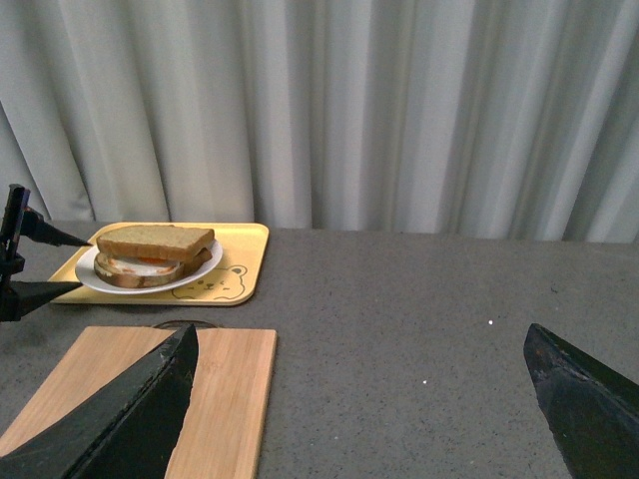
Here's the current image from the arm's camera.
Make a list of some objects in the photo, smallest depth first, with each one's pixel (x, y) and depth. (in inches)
- wooden cutting board: [220, 436]; 14.0 in
- sandwich: [140, 255]; 21.3 in
- white plate: [84, 270]; 22.1 in
- yellow tray: [233, 281]; 23.4 in

